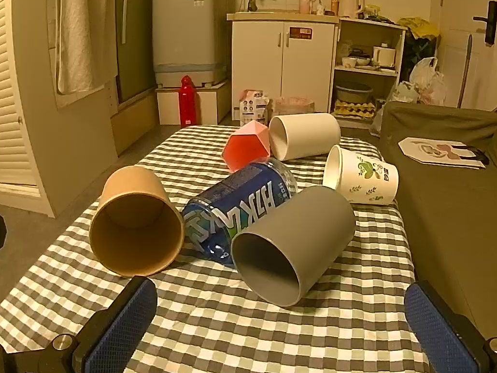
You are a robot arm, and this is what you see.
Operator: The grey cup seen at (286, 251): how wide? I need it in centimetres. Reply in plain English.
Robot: About 6.5 centimetres across.
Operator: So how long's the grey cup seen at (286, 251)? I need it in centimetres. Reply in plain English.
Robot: 11.7 centimetres, roughly.
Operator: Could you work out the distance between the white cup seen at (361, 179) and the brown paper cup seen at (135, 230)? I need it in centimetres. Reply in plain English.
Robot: I get 26.4 centimetres.
